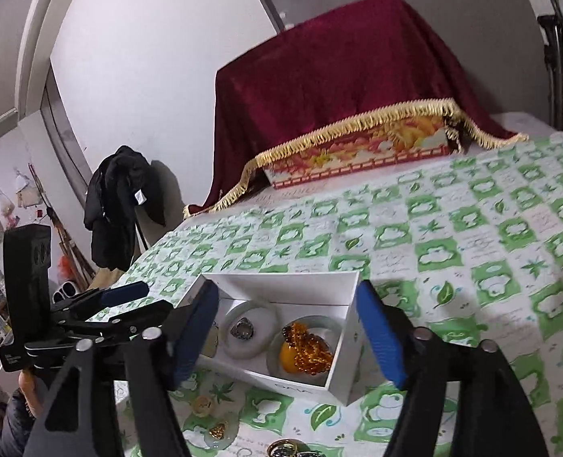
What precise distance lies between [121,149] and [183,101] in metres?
0.509

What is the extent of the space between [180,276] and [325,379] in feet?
1.021

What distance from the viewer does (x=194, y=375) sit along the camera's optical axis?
0.678 ft

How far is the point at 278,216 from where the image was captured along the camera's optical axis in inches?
16.39

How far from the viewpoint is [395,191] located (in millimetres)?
323

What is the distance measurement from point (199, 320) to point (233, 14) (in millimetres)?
832

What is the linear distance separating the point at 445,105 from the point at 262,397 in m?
0.438

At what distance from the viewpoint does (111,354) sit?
0.218 ft

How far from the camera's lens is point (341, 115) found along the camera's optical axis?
0.401 meters

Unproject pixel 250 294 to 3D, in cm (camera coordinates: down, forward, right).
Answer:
(7.1, 25.8, -3.4)

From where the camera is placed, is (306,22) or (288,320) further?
(306,22)

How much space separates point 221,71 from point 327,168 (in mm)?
312

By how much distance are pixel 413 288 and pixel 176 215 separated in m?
1.196

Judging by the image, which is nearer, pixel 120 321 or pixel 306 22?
pixel 120 321

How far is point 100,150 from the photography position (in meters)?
1.176

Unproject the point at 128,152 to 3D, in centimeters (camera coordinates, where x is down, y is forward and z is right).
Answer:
(-35.7, 98.6, -73.6)

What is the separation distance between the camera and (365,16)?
27.2cm

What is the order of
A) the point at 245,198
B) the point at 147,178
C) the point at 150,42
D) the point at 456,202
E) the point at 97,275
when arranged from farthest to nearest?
1. the point at 97,275
2. the point at 147,178
3. the point at 150,42
4. the point at 245,198
5. the point at 456,202

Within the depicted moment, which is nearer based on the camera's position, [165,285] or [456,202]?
[456,202]

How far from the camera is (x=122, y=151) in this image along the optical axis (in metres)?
1.011

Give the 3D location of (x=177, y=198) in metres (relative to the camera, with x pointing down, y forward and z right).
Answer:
(-0.141, 1.115, -0.501)

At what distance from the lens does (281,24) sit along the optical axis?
0.535 meters

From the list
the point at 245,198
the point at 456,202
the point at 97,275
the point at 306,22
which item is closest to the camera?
the point at 456,202
